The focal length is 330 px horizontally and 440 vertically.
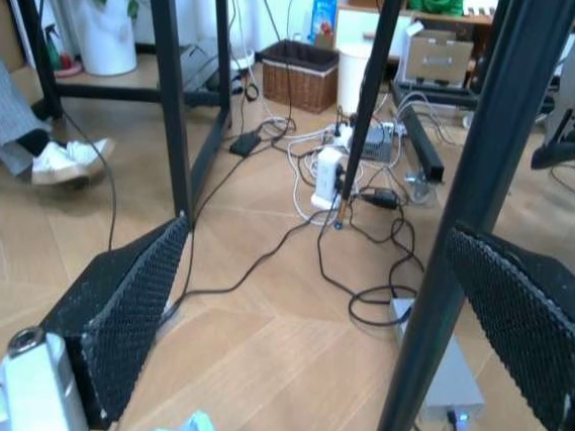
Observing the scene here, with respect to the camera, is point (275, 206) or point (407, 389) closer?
point (407, 389)

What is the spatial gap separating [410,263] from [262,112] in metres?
1.127

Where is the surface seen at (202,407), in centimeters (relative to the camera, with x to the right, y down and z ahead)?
(-18.4, 31.5, 70.7)

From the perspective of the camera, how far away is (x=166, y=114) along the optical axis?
93.5 cm

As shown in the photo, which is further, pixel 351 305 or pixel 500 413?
pixel 351 305

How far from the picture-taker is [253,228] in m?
1.148

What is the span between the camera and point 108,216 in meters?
1.152

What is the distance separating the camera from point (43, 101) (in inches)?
64.18

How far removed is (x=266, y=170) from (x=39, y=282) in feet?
2.768

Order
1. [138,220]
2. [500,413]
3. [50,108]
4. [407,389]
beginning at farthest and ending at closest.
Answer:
[50,108] > [138,220] > [500,413] > [407,389]

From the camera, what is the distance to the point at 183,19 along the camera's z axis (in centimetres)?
247.2

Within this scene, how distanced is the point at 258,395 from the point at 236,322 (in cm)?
17.6

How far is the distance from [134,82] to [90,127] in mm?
598

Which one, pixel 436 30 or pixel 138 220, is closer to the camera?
pixel 138 220

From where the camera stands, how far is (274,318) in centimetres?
88.2

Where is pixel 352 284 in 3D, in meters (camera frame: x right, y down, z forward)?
(0.199, 0.157, 0.984)

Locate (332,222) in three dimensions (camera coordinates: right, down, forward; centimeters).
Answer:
(16.9, 2.0, 118.8)

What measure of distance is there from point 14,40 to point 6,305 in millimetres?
1923

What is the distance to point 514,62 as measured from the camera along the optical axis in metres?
0.254

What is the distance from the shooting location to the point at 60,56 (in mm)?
2146

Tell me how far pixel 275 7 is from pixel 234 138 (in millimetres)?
1172

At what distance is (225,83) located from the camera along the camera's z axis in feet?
5.278

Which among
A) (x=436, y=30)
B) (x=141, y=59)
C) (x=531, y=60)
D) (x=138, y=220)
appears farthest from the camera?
(x=141, y=59)
